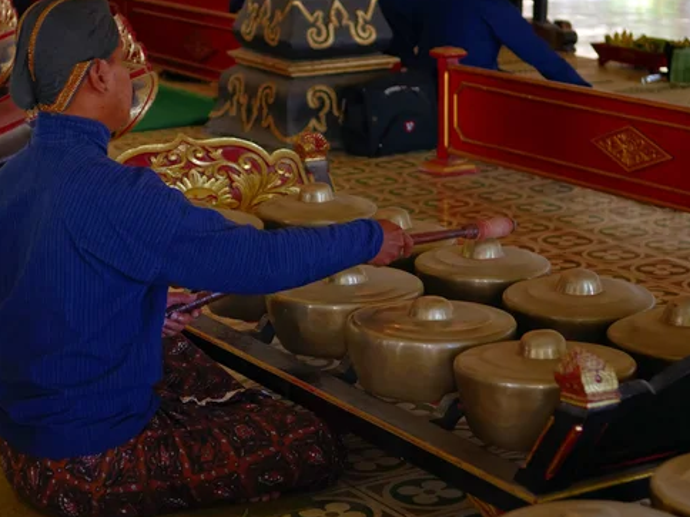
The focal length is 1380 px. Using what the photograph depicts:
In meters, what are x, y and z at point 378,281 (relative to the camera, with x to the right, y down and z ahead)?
(0.06, 0.04, 2.54)

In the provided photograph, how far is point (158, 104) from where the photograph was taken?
6827mm

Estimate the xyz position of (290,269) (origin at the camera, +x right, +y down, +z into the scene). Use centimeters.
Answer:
(-8, 2, 208)

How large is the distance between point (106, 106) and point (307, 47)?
353 centimetres

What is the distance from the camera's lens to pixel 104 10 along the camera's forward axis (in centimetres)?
211

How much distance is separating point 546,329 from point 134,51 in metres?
1.84

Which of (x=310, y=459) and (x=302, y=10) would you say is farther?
(x=302, y=10)

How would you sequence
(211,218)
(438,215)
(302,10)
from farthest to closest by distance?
(302,10) → (438,215) → (211,218)

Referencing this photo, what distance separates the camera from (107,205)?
202 centimetres

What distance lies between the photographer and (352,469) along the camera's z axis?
2510mm

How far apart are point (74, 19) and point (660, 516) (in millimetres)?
1112

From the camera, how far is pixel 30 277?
6.82 feet

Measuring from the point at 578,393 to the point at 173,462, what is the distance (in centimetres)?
72

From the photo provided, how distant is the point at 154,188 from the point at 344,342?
1.81 feet

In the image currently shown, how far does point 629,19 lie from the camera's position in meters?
10.7

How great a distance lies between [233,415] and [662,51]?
5374mm

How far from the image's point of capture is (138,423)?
7.31ft

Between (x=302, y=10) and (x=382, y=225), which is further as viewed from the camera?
(x=302, y=10)

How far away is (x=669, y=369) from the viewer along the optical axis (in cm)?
198

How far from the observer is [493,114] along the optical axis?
5.13m

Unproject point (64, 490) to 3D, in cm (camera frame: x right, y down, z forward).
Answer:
(-45, 37, 220)

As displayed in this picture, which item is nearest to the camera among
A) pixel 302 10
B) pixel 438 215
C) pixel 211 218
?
pixel 211 218

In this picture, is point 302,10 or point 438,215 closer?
point 438,215
